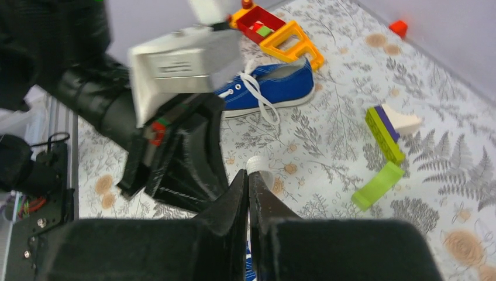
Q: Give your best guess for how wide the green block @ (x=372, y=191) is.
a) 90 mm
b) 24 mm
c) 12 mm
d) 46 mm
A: b) 24 mm
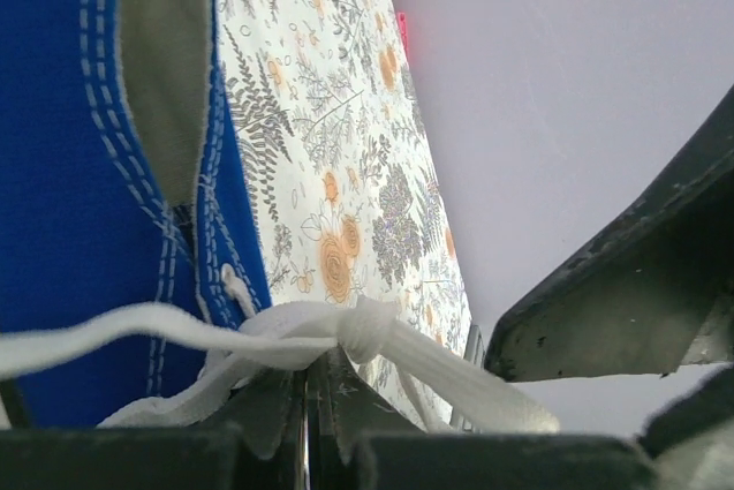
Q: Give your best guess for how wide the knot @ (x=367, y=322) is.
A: 11 mm
